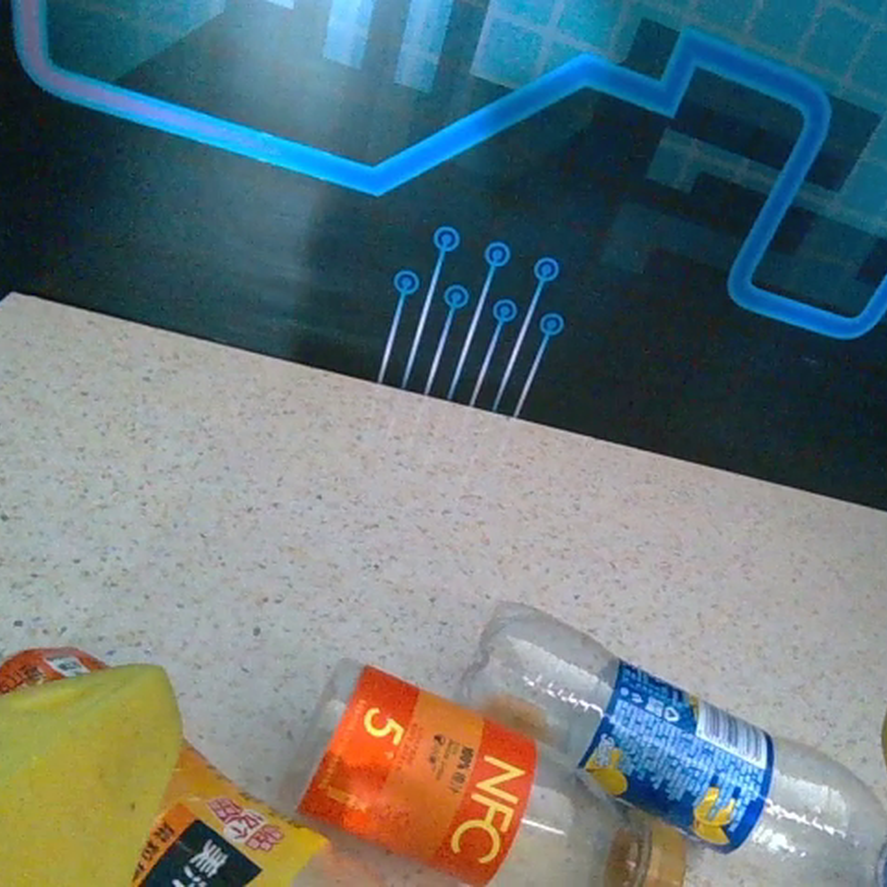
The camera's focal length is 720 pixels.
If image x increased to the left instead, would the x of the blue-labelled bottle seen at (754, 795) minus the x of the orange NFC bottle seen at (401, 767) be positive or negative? Negative
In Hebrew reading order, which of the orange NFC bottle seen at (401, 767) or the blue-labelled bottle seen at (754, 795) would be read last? The orange NFC bottle
